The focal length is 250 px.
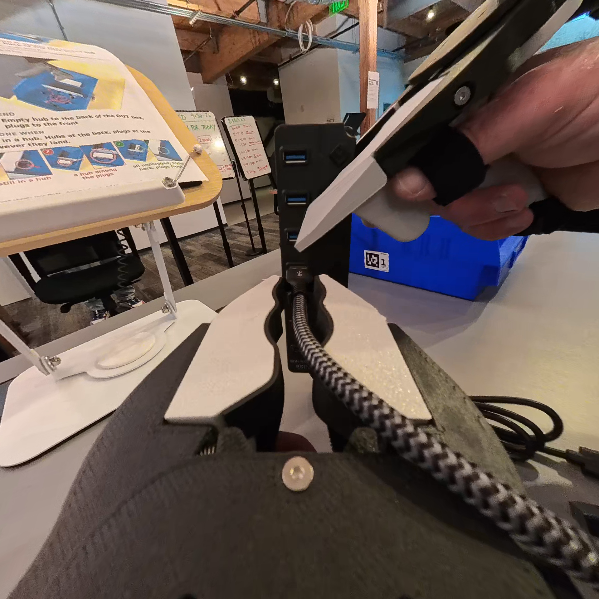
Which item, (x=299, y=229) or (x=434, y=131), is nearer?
(x=434, y=131)

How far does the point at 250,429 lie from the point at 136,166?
286mm

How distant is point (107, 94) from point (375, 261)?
1.245 ft

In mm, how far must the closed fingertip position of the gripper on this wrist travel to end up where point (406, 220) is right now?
70

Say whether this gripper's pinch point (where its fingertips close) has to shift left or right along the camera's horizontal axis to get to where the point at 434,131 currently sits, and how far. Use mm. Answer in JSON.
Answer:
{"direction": "right", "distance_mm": 58}

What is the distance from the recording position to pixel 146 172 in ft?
0.819

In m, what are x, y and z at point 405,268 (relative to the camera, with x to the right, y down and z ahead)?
(0.146, -0.043, 0.348)

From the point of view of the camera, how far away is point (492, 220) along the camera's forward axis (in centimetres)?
14.9

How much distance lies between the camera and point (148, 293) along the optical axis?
252.3cm

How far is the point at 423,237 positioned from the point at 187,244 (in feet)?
14.187

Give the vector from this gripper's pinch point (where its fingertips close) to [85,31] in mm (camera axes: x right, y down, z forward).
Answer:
(-2522, -3147, 2820)

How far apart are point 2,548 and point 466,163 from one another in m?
0.336

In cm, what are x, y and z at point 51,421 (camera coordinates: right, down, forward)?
(-22.7, 11.1, 23.0)

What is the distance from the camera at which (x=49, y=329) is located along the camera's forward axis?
211.2 cm

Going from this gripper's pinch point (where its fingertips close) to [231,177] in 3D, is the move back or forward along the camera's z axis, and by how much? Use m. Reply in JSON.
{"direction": "forward", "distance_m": 1.197}

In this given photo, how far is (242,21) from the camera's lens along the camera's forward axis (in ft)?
12.250

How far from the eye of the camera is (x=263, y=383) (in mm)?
71

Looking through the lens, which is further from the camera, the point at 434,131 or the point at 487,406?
the point at 487,406

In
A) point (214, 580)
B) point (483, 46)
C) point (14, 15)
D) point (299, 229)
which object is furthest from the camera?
point (14, 15)

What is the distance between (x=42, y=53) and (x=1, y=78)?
0.063m

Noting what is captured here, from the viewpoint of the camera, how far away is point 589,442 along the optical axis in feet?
0.525

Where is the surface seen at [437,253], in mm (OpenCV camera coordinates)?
(167, -55, 305)

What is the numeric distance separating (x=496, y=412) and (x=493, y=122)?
0.579ft

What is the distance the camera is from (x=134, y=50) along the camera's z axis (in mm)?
3285

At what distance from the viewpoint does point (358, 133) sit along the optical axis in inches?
150.70

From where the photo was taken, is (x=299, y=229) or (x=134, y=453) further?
(x=299, y=229)

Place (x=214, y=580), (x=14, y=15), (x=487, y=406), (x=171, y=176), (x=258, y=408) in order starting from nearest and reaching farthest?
(x=214, y=580), (x=258, y=408), (x=487, y=406), (x=171, y=176), (x=14, y=15)
